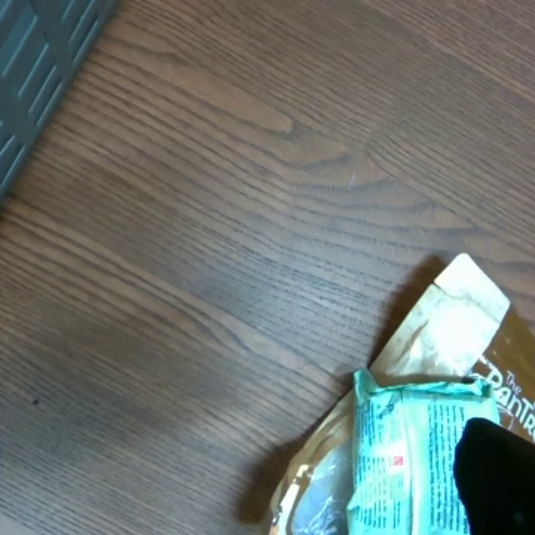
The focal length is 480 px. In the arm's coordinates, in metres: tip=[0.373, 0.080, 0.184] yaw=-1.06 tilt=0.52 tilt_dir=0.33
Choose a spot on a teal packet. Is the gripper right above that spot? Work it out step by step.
Teal packet: pixel (410, 416)
Where the gripper would land: (189, 342)
Error right in the image ~ 0.115 m
Error up in the image ~ -0.035 m
Image right, in the arm's axes = (cos(yaw), sin(yaw)) = (cos(-1.06), sin(-1.06)) = (0.489, -0.872)
Image up, in the arm's axes = (-sin(yaw), cos(yaw)) = (0.872, 0.489)
Move = error right * image right + error up * image up = 0.115 * (0.489, -0.872) + (-0.035) * (0.872, 0.489) = (0.026, -0.117) m
Target = tip + move = (0.373, 0.080) + (0.026, -0.117) = (0.399, -0.037) m
Length of the move = sqrt(0.026**2 + (-0.117)**2) = 0.120 m
Lined up (within 0.02 m)? 0.120 >= 0.02, so no
